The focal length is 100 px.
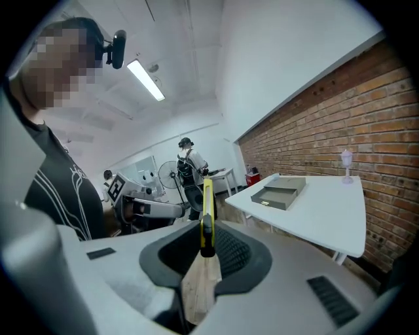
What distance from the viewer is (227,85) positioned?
168.1 cm

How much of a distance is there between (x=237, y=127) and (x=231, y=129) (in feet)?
1.524

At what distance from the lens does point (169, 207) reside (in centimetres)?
16.5

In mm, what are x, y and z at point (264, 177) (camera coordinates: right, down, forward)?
(1073, 186, 1809)

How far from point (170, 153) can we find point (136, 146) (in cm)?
124.7

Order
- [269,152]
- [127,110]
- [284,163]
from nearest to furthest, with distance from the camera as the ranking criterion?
[284,163], [269,152], [127,110]

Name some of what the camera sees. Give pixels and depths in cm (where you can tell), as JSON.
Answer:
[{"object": "table", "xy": [327, 213]}, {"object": "knife", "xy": [207, 210], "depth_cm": 11.7}, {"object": "box", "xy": [281, 193], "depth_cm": 53.0}, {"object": "person", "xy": [186, 158]}]

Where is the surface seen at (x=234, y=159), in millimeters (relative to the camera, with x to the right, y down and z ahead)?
(714, -246, 2869)

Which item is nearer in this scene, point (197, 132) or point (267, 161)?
point (267, 161)

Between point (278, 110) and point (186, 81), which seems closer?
point (278, 110)

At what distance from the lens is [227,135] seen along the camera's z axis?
2789mm

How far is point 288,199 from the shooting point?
15.65 inches

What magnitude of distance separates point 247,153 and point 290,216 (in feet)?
6.979

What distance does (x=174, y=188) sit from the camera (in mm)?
2710

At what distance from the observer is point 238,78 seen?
3.923 feet

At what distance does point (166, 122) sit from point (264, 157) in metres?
2.799

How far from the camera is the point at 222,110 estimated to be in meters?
2.571

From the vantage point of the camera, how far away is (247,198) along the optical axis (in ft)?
2.218
